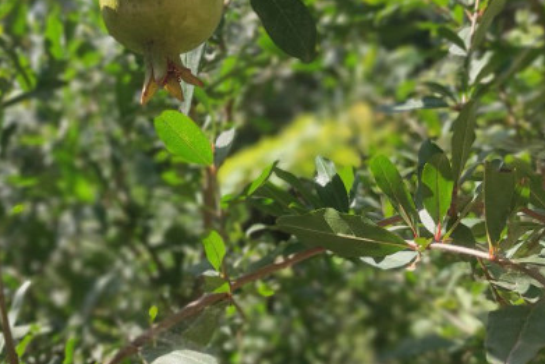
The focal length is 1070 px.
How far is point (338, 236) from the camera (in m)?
0.485
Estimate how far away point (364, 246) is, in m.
0.487
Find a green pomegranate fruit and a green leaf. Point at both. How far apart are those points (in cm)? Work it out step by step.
Green pomegranate fruit: at (162, 6), depth ≈ 46.8 cm
Green leaf: at (342, 233), depth ≈ 48.4 cm
Gap in the image plane ≈ 12.9 cm
Depth gap = 48.4 - 46.8 = 1.6 cm
Total distance = √(gap in the image plane² + depth gap²) = √(12.9² + 1.6²) = 13.0 cm
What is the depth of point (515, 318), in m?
0.453
